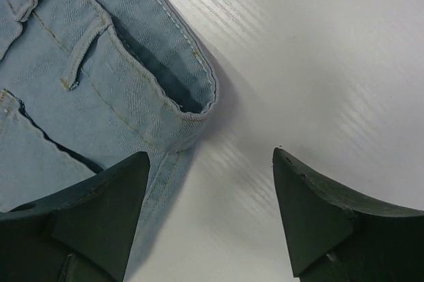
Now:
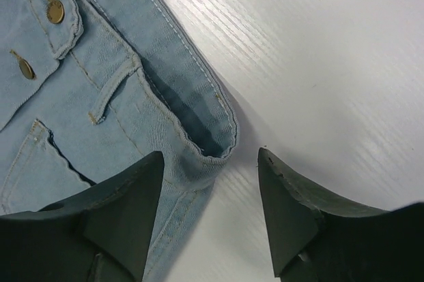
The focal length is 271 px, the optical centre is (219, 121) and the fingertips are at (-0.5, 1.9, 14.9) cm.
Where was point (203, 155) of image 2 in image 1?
[182, 111]
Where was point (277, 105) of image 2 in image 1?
[256, 60]
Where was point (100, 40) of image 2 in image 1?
out of view
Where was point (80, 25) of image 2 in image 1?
out of view
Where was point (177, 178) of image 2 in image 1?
[157, 139]
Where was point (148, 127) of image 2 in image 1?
[124, 88]
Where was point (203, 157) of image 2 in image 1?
[181, 113]
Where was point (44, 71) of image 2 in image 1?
[7, 36]
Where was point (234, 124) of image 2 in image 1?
[213, 80]
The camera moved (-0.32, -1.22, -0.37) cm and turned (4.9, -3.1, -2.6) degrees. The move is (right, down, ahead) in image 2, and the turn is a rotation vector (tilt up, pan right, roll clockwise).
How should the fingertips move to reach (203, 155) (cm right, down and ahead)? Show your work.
Match in image 1: (182, 111)
Lens distortion: small
Without the rotation = (182, 111) rotated by (-4.9, 3.1, 2.6) degrees = (197, 133)
Disparity in y = 133 - 155 = -22 px
Pixels from centre = 133 - 121 = 12 px
Depth = (focal length * move down - pixels from centre * move ahead) / disparity = (271 * (-1.22) - 12 * (-0.37)) / (-22) = (-330.62 - (-4.44)) / (-22) = -326.18 / (-22) = 14.8 cm
Right of the camera = (x - centre x) * depth / focal length = (203 - 219) * 14.8 / 271 = -0.9 cm
Down from the camera = (y - centre y) * depth / focal length = (155 - 121) * 14.8 / 271 = 1.9 cm
From the fingertips = (right, down, depth) - fingertips = (-0.9, 1.9, 14.8) - (-0.5, 1.9, 14.9) = (-0.4, 0.0, -0.1) cm
Would the fingertips close on that exact spot? yes
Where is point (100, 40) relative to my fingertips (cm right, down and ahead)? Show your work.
Match in image 1: out of view, so can't triangulate
Estimated depth: about 19.2 cm
Right of the camera: about -8.6 cm
Down from the camera: about -5.8 cm
From the fingertips = (right, down, depth) - fingertips = (-8.6, -5.8, 19.2) - (-0.5, 1.9, 14.9) = (-8.1, -7.7, 4.3) cm
Would the fingertips close on that exact spot? no
